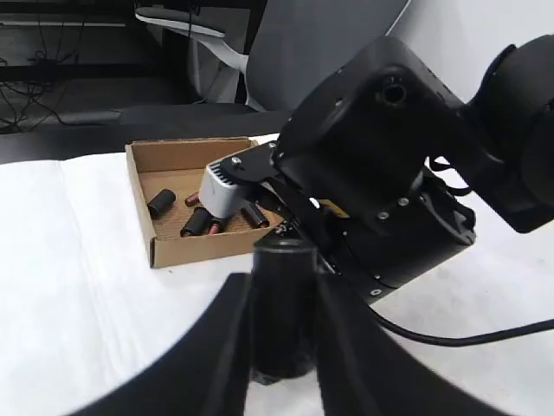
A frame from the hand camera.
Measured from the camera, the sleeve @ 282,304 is 108 mm away.
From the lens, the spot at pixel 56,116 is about 1771 mm away.
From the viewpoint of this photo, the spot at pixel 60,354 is 317 mm away.
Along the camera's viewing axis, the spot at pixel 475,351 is 399 mm out.
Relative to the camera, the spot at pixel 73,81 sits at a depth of 2012 mm.
